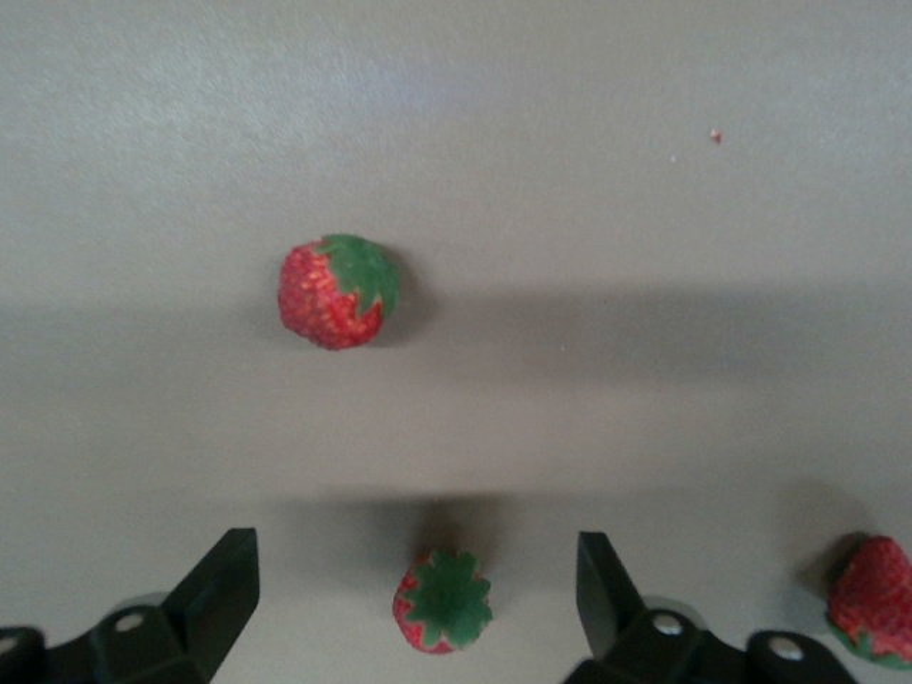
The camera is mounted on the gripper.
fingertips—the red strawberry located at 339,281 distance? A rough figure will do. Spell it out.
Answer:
eight centimetres
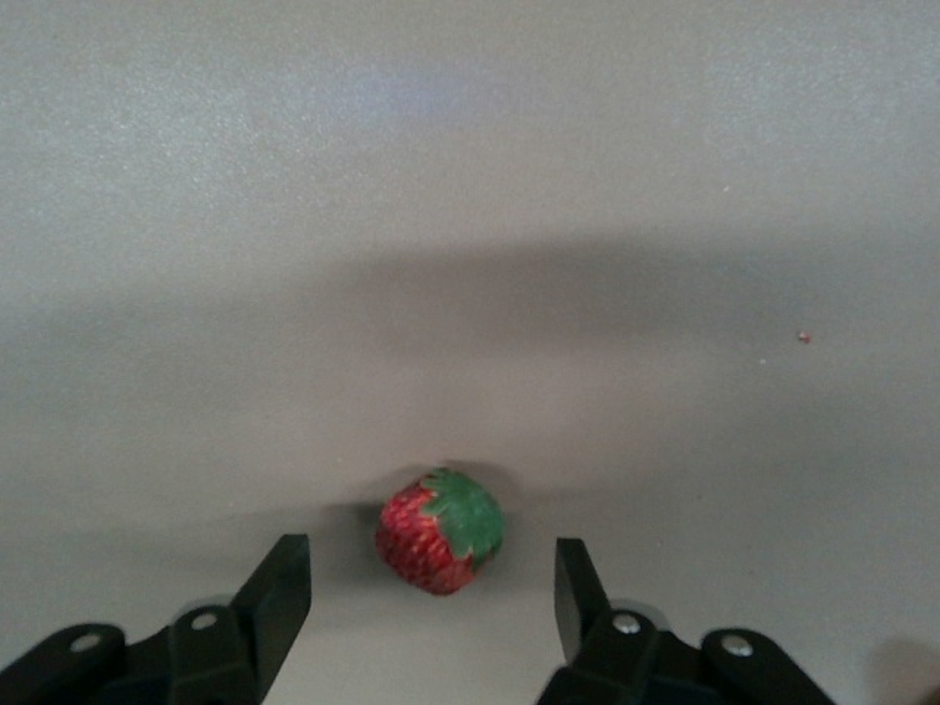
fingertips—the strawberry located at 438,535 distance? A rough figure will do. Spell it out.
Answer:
two centimetres
